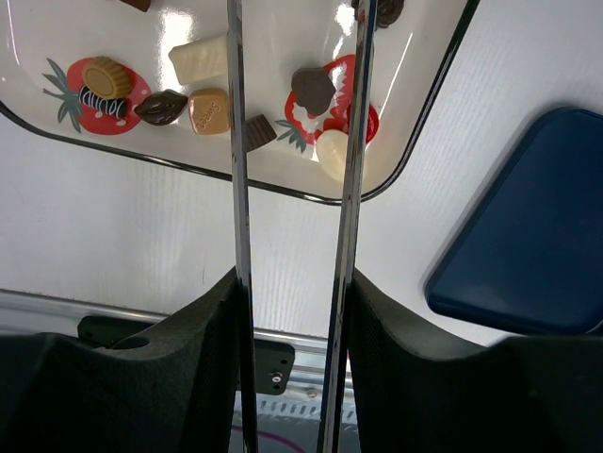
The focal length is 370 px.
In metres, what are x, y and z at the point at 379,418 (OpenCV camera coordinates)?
(0.016, 0.039, 0.076)

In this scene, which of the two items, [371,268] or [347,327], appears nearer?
[347,327]

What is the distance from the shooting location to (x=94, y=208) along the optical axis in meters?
0.274

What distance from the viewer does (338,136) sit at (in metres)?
0.229

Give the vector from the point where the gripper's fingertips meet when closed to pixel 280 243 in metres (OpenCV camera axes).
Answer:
(-0.014, -0.007, 0.143)

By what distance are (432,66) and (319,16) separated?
0.072 meters

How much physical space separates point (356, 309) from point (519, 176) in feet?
0.717

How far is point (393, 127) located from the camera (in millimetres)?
238

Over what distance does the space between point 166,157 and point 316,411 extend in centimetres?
32.0

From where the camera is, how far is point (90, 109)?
23.0cm

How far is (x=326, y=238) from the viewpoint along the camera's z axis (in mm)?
290

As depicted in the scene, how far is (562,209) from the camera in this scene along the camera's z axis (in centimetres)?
27.7

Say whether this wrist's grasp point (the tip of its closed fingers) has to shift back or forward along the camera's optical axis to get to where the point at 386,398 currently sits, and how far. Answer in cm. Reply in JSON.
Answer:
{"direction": "back", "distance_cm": 8.0}

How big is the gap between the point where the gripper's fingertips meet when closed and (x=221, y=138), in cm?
12.9

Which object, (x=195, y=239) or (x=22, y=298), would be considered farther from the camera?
(x=22, y=298)

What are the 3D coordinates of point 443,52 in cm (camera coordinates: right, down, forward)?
(8.1, -10.1, 21.1)

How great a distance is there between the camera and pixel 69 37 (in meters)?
0.211

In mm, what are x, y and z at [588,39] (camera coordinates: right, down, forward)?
(169, -112, 216)

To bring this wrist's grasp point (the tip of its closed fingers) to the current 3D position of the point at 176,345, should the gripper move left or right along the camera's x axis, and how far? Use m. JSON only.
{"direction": "left", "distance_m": 0.021}

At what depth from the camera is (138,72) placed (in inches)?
8.70

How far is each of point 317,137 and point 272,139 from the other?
0.102 feet

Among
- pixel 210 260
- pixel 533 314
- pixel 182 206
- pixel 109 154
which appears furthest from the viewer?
pixel 533 314

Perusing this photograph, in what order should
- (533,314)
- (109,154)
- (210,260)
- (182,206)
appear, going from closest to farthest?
(109,154), (182,206), (210,260), (533,314)

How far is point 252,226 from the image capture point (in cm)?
28.3

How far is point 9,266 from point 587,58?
0.444 metres

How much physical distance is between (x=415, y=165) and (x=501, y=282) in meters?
0.142
